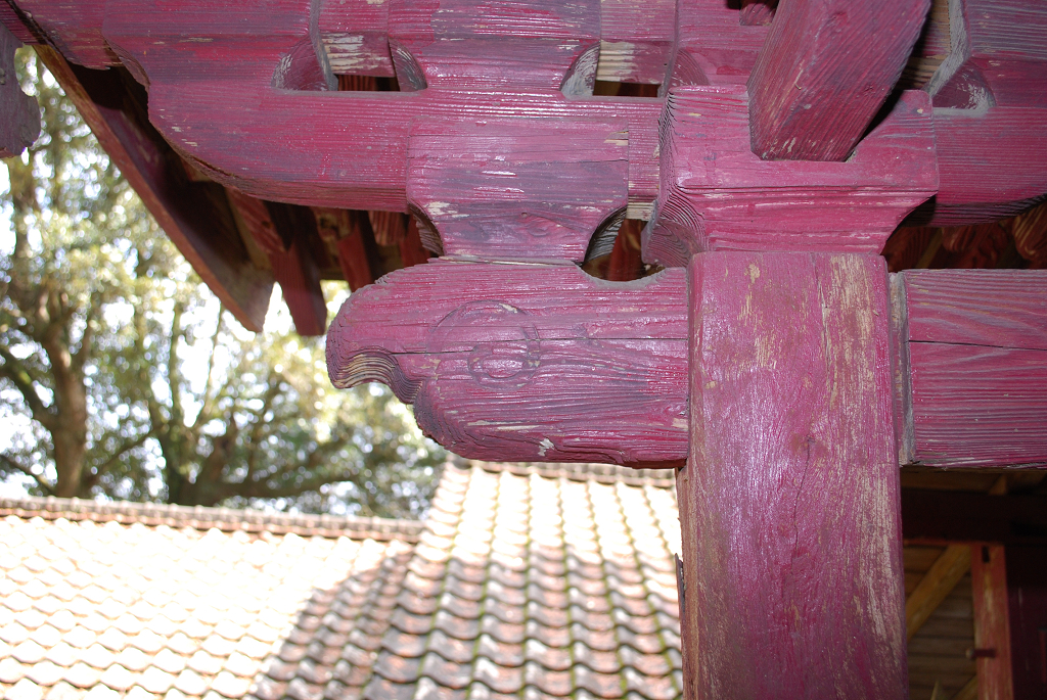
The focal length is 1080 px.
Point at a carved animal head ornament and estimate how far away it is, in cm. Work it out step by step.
Pixel: (526, 358)
Edge pixels: (331, 330), (686, 383)
Span in the image = sqrt((686 - 331)^2 + (383 - 330)^2) = 359 px
Actual span ≈ 37.0 cm
Distance = focal length * actual span / span in the image = 1080 * 37.0 / 359 = 111.3 cm
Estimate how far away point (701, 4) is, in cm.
117.3
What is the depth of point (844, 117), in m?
1.09
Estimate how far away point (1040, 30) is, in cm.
115.1
